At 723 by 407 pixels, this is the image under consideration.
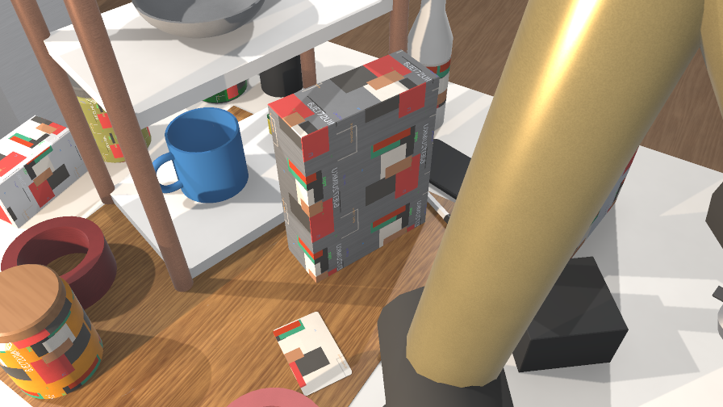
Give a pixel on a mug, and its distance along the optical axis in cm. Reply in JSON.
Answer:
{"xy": [208, 167], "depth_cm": 72.7}

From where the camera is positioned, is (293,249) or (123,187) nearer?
(293,249)

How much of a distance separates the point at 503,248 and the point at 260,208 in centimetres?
50.7

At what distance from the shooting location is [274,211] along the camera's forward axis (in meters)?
0.759

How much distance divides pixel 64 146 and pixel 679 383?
76.9 centimetres

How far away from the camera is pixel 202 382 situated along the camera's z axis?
619 mm

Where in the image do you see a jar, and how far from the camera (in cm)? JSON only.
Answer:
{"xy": [45, 333], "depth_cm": 54.4}

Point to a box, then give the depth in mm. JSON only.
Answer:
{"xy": [573, 322], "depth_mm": 591}

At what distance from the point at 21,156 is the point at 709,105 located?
1999 millimetres

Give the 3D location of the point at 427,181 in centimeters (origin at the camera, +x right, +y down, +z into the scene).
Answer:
(7.7, -2.6, 71.2)

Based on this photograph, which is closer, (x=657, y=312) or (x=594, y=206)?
(x=594, y=206)

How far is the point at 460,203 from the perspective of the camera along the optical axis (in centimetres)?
31.6

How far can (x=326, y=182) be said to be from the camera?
0.604m

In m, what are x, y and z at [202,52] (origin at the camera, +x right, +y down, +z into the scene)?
(-0.157, -0.149, 0.604)

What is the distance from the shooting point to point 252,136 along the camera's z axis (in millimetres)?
859

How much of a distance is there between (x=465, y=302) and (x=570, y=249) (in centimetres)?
6.4

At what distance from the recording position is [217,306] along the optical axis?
68.2 cm

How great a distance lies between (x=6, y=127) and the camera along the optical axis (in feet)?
5.534

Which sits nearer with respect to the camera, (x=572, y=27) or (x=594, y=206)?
(x=572, y=27)

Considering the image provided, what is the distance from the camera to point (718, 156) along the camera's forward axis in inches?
71.39
